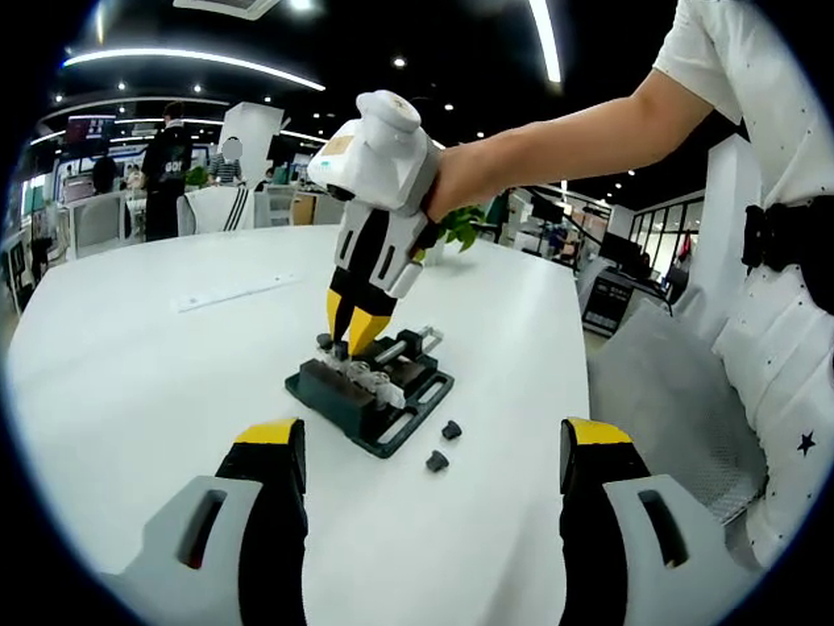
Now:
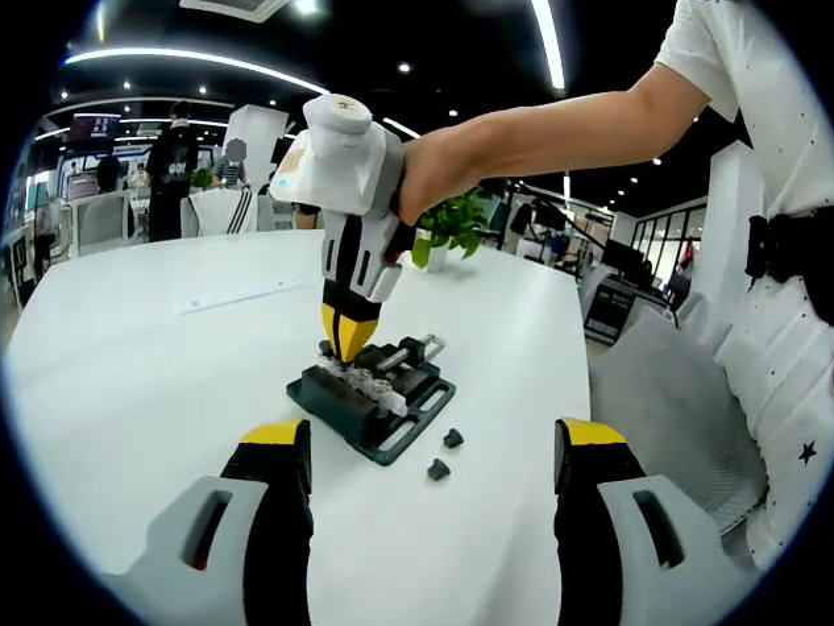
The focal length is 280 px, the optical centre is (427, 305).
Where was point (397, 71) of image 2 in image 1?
[392, 66]
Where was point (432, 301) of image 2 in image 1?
[430, 294]
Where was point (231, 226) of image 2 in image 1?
[227, 223]
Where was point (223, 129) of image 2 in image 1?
[218, 127]
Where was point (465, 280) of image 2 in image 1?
[463, 273]
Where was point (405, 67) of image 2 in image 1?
[399, 62]
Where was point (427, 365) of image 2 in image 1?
[425, 358]
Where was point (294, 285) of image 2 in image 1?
[291, 280]
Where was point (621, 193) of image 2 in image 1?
[618, 185]
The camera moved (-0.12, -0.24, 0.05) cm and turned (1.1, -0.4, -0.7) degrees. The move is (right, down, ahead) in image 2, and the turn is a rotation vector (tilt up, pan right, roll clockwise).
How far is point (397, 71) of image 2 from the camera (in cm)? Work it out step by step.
Match in image 1: (392, 66)
Lens distortion: too large to triangulate
Estimated depth ≈ 291.6 cm
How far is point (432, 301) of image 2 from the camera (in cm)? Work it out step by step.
Match in image 1: (430, 294)
Lens distortion: small
With the camera's turn undone = (430, 294) rotated by (-1.1, 0.4, 0.7) degrees = (432, 299)
Parallax in y = 299 - 301 = -2 px, too small to triangulate
Estimated depth ≈ 64.0 cm
